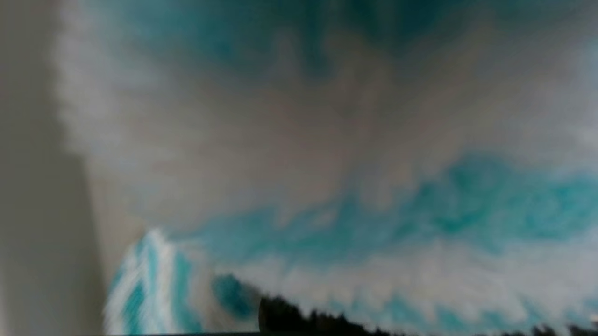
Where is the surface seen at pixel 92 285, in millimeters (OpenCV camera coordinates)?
(-117, 66, 168)

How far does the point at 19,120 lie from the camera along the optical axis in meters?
0.15

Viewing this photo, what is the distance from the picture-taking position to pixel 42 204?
15.1cm

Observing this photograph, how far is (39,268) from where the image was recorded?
0.479ft

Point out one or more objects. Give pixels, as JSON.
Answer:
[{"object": "towel", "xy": [373, 210]}]

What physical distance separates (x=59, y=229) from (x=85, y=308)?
47mm

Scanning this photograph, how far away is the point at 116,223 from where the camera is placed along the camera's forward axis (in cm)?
17.1

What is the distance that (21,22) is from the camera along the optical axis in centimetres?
15.5

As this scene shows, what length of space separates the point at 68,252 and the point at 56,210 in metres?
0.02

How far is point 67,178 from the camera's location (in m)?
0.16

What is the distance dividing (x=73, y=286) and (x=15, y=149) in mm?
76

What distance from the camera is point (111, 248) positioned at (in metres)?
0.17

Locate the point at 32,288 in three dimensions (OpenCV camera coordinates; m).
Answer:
(-0.127, 0.057, 0.142)

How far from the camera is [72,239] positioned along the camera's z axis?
16.2 centimetres
